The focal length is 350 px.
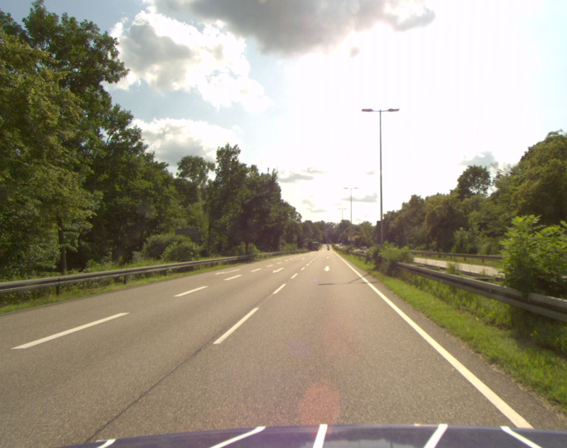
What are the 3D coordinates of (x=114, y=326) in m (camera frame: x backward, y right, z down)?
(-8.56, -3.85, 2.39)

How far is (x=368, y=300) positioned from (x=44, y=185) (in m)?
13.7

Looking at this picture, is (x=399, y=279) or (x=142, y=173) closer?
(x=399, y=279)

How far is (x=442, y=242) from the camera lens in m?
47.6

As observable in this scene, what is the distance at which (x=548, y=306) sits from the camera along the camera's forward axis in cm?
525

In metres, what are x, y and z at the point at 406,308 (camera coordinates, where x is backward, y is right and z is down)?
(-8.59, 3.17, 2.17)

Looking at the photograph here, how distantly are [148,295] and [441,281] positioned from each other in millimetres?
10944

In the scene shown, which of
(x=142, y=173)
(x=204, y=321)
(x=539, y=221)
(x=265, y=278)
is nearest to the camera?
(x=204, y=321)

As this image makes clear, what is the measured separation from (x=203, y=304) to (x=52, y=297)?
6.48m

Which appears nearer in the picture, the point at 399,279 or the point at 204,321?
the point at 204,321

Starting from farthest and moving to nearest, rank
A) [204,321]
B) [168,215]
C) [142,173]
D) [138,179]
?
[168,215], [138,179], [142,173], [204,321]

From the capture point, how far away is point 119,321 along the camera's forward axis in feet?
29.9

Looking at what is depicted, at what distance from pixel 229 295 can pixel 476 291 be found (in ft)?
27.4

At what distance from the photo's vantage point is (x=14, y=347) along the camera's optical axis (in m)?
7.11

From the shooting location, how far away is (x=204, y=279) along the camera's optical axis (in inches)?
793

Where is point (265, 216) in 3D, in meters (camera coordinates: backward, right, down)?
(-46.14, -1.98, -0.83)

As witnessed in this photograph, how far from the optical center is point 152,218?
46261 mm

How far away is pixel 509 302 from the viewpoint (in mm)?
5474

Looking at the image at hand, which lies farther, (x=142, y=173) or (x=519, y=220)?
(x=142, y=173)

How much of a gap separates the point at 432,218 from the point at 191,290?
44306mm

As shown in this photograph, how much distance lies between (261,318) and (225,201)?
37524 millimetres

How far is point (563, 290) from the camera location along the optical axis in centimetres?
493

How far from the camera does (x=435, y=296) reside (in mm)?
9079
